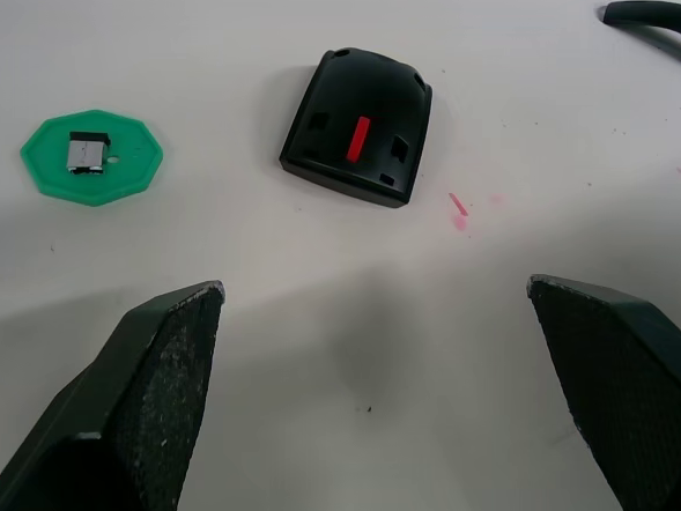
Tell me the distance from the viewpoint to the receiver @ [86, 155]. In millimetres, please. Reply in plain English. The distance from the camera to the receiver @ [86, 155] is 168 millimeters.
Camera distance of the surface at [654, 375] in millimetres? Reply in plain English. The z-distance from the camera to the surface at [654, 375] is 64 millimeters.
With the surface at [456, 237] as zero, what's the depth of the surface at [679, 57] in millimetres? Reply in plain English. The surface at [679, 57] is farther from the camera than the surface at [456, 237] by 173 millimeters.
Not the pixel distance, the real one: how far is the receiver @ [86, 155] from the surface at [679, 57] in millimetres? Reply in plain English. The real-world distance between the receiver @ [86, 155] and the surface at [679, 57] is approximately 452 millimeters.
